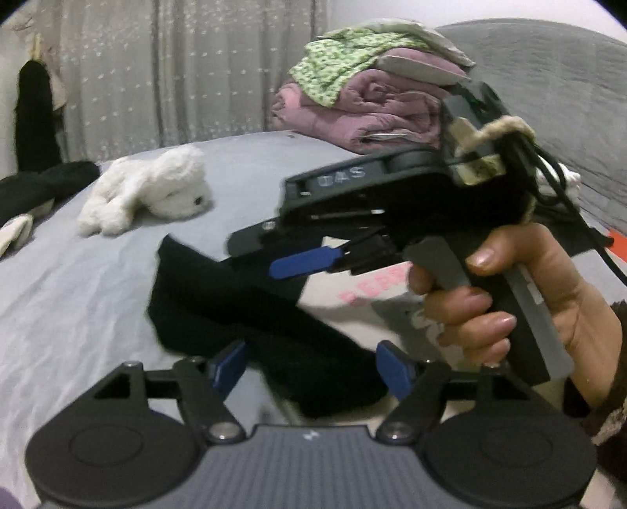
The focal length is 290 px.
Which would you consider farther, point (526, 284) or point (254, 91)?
point (254, 91)

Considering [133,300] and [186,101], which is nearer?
[133,300]

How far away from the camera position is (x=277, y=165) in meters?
0.701

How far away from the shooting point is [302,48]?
1.779 metres

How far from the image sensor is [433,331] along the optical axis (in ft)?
0.748

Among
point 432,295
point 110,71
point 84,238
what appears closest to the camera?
point 432,295

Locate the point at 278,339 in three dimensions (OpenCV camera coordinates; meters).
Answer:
(-0.023, 0.045, 0.203)

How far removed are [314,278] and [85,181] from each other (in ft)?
2.748

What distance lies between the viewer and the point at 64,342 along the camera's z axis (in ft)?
0.656

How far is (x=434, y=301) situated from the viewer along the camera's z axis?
16.0 centimetres

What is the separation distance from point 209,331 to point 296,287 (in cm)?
9.6

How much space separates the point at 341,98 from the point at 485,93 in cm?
83.5

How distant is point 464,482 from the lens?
0.038 m

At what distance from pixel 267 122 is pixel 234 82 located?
426mm

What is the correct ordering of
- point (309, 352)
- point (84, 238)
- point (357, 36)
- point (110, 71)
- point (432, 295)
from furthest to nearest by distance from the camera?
point (110, 71)
point (357, 36)
point (84, 238)
point (309, 352)
point (432, 295)

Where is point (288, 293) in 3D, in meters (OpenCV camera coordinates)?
(-0.021, 0.016, 0.267)

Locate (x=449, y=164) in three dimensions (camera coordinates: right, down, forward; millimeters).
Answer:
(68, -55, 125)

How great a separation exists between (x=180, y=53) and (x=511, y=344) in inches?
92.01

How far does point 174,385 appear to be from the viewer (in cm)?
8.8

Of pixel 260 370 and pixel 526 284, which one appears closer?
pixel 526 284

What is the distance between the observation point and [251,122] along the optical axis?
2010 millimetres

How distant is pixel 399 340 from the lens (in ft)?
0.730

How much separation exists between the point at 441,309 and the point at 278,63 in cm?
234.4
